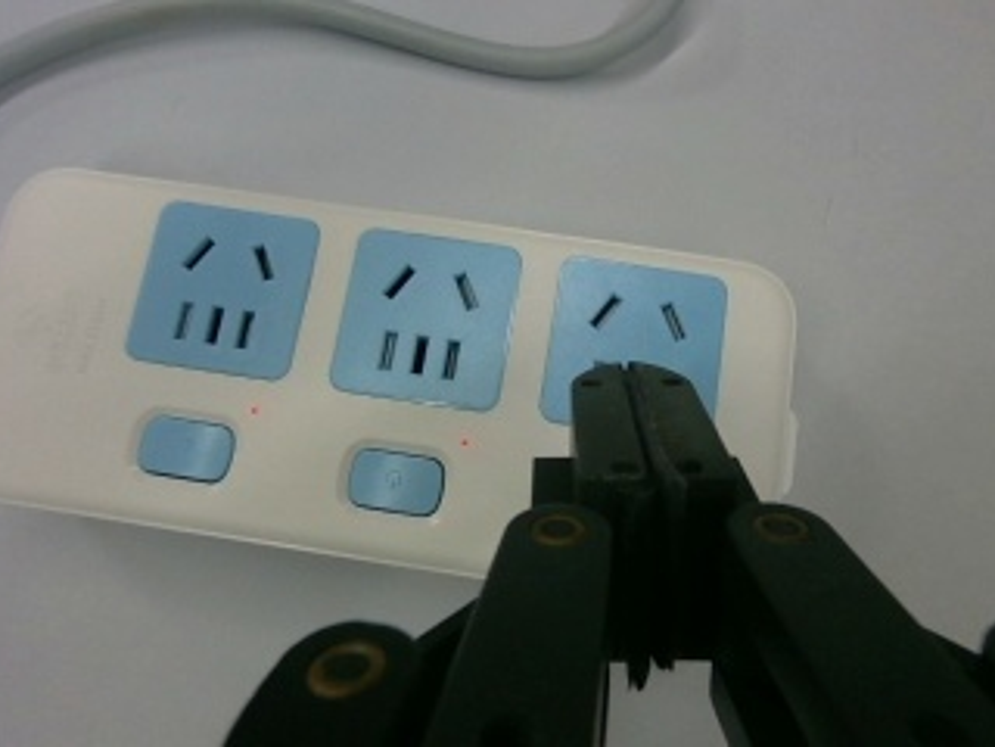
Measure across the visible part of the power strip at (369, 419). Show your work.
True span ~ 6.9 cm
Opposite edges: (350, 554), (399, 215)
Span in pixels = sqrt((399 - 350)**2 + (554 - 215)**2) = 343 px
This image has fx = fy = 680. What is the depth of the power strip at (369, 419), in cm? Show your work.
Distance from the camera = focal length * true span / span in pixels = 680 * 6.9 / 343 = 13.7 cm
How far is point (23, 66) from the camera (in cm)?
17.6
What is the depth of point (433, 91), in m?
0.178
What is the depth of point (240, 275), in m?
0.137
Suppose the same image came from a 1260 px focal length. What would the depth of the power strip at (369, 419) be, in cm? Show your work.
Distance from the camera = focal length * true span / span in pixels = 1260 * 6.9 / 343 = 25.3 cm
